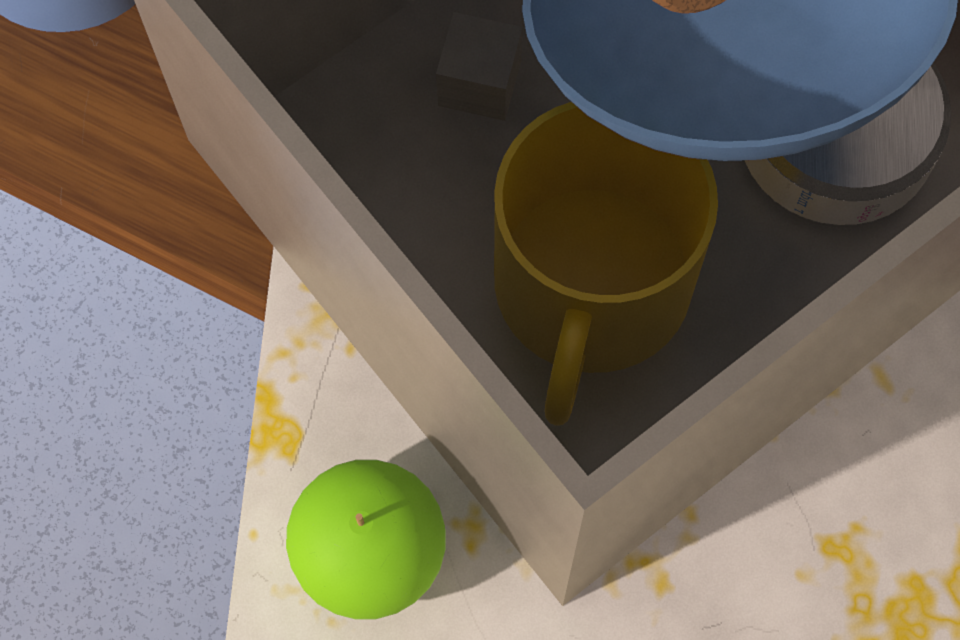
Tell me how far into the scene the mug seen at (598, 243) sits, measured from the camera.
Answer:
About 72.9 centimeters
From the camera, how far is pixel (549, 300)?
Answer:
About 64.8 centimeters
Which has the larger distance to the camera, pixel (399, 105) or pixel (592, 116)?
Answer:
Pixel (399, 105)
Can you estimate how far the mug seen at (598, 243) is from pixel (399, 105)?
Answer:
About 10.9 centimeters
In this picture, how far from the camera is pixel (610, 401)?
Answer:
About 71.0 centimeters
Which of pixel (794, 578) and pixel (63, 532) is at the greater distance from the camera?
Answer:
Pixel (63, 532)
